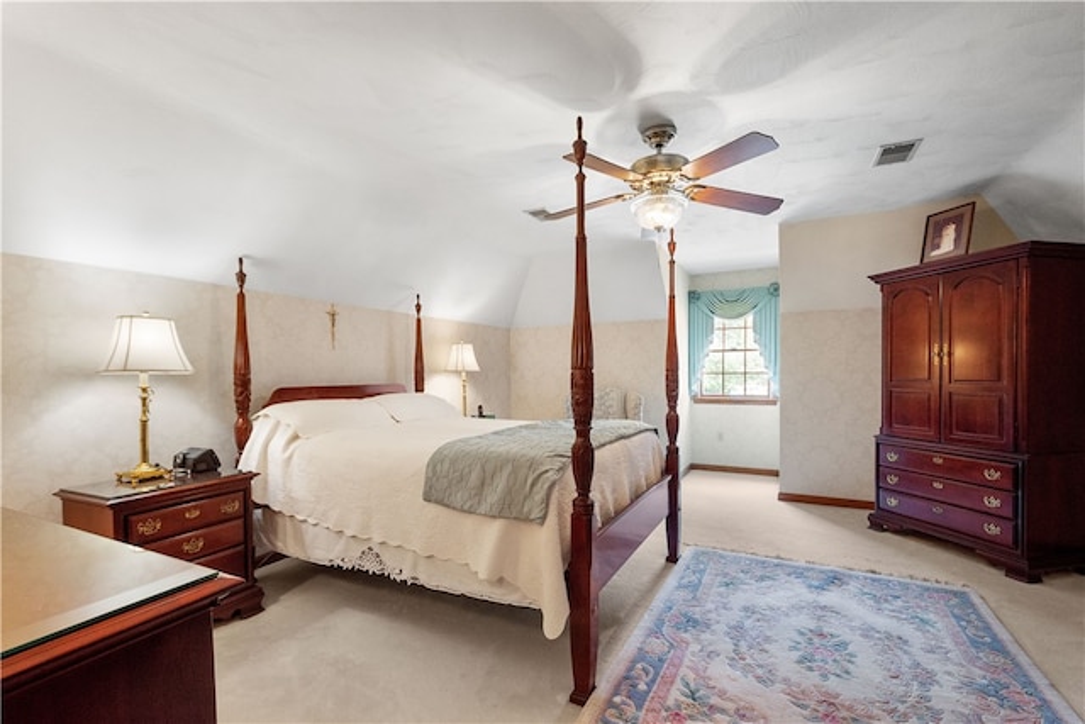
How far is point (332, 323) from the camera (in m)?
3.91
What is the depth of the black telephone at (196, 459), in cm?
263.9
